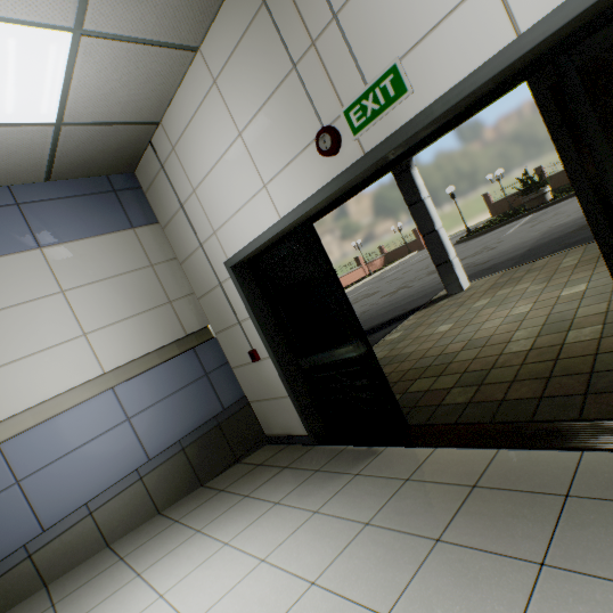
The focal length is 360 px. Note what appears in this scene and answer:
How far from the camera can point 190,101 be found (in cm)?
348

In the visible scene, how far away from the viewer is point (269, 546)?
2455 mm

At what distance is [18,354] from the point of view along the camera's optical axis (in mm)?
3396

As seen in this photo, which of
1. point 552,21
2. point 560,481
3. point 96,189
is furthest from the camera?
point 96,189

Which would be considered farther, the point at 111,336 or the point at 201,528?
the point at 111,336

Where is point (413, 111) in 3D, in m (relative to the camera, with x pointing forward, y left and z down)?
(2.23, -0.64, -1.18)

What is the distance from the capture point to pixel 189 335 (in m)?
4.46

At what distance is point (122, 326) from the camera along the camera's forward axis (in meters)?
4.05

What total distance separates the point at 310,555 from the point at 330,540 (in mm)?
154

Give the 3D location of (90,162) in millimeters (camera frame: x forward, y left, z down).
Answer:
(3968, 2368, -1577)

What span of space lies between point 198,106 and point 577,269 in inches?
236

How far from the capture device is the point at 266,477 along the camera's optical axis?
366 cm

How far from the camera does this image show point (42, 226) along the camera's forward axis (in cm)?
381

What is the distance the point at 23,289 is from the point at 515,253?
1064 centimetres

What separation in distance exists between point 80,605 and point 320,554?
1881 mm

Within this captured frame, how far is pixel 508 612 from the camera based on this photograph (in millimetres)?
1423

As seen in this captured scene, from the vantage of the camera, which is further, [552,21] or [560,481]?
[560,481]

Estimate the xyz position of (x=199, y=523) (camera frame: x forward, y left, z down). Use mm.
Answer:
(3186, 942, 1912)

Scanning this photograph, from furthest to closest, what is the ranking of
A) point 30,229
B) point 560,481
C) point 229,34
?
point 30,229
point 229,34
point 560,481

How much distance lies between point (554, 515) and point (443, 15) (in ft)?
8.66

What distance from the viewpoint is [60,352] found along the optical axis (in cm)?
361

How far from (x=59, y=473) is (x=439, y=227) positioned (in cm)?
808

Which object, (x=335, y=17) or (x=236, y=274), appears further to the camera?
(x=236, y=274)
